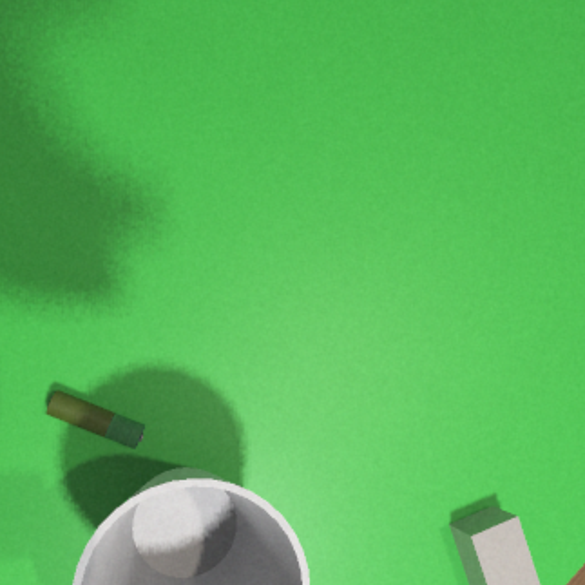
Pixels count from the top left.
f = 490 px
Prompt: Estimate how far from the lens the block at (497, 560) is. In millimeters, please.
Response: 273

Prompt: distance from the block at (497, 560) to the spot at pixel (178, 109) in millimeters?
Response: 312

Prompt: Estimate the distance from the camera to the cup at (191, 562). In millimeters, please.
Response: 246

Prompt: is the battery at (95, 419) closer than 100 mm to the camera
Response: No.

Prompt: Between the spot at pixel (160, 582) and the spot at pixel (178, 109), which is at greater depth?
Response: spot at pixel (178, 109)

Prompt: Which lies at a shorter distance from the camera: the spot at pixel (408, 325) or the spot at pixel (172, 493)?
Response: spot at pixel (172, 493)

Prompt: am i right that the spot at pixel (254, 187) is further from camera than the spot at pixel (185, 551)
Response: Yes.

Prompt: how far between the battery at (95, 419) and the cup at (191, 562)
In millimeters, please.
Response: 96

